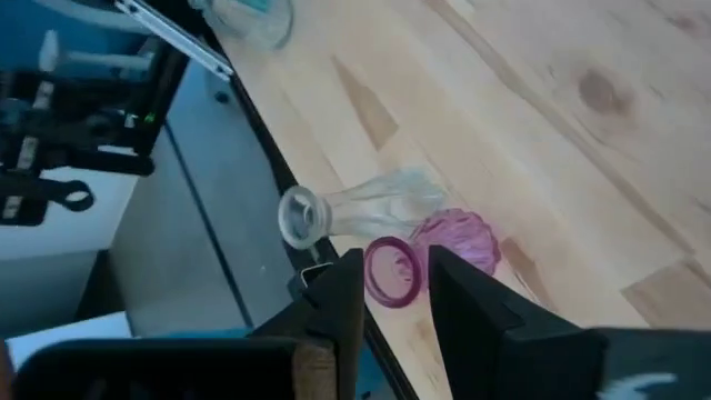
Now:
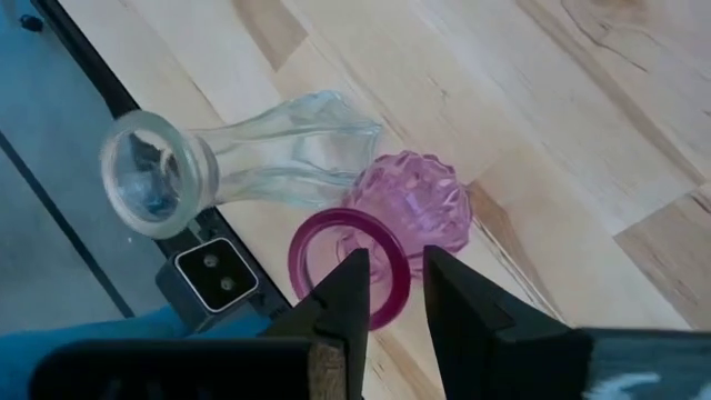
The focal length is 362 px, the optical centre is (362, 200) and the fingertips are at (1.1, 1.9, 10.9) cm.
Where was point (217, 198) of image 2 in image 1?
[329, 232]
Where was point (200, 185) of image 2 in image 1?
[322, 224]
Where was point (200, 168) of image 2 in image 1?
[323, 214]
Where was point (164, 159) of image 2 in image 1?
[306, 209]
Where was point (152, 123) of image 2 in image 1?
[303, 191]
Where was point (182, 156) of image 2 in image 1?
[315, 208]
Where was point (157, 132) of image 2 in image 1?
[304, 196]
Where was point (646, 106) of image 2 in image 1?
[641, 190]
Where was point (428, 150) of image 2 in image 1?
[474, 210]
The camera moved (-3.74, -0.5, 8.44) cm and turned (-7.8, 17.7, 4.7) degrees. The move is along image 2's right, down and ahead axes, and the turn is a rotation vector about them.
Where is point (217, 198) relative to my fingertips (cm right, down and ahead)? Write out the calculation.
Same point in image 1: (329, 232)
Lens distortion: small
Without the rotation = (329, 232) rotated by (7.8, -17.7, -4.7) degrees = (210, 191)
Disparity in x = 210 − 217 = -7 px, too small to triangulate
Depth ≈ 11.6 cm
Right of the camera = (x − centre x) × depth / focal length = (217 − 362) × 11.6 / 362 = -4.6 cm
Down from the camera = (y − centre y) × depth / focal length = (198 − 200) × 11.6 / 362 = -0.1 cm
From the fingertips = (right, down, depth) − fingertips = (-4.6, -0.1, 11.6) − (1.1, 1.9, 10.9) = (-5.7, -2.0, 0.7) cm
Would the fingertips close on that exact spot? no
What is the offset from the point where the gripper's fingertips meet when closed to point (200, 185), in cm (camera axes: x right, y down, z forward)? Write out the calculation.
Same point in image 1: (322, 224)
Lens distortion: small
Without the rotation = (322, 224) rotated by (7.8, -17.7, -4.7) degrees = (201, 183)
Disparity in y = 183 − 185 = -2 px, too small to triangulate
Depth ≈ 10.4 cm
Right of the camera = (x − centre x) × depth / focal length = (200 − 362) × 10.4 / 362 = -4.7 cm
Down from the camera = (y − centre y) × depth / focal length = (185 − 200) × 10.4 / 362 = -0.4 cm
From the fingertips = (right, down, depth) − fingertips = (-4.7, -0.4, 10.4) − (1.1, 1.9, 10.9) = (-5.8, -2.3, -0.5) cm
Would the fingertips close on that exact spot? no
